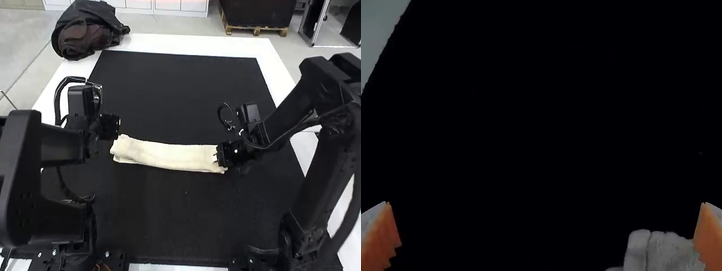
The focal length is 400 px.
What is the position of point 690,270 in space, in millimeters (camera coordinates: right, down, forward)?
(88, 78, 207)

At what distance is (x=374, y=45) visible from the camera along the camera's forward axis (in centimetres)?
47.8

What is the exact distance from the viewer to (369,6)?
1.873 ft

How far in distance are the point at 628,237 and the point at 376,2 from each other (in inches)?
21.76

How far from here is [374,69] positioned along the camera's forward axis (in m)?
0.416

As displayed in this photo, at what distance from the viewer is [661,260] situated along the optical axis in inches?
8.42

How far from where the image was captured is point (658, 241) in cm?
22.2

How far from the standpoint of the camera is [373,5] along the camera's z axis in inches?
22.41

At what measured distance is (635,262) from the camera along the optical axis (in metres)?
0.217

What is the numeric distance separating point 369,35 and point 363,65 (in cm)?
7.7

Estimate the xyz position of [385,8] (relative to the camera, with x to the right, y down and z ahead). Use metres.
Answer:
(-0.246, -0.201, 0.546)

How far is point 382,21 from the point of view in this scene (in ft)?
1.713

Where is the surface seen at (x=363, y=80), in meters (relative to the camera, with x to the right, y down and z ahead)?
(-0.216, -0.068, 0.430)

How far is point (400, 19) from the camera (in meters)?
0.482
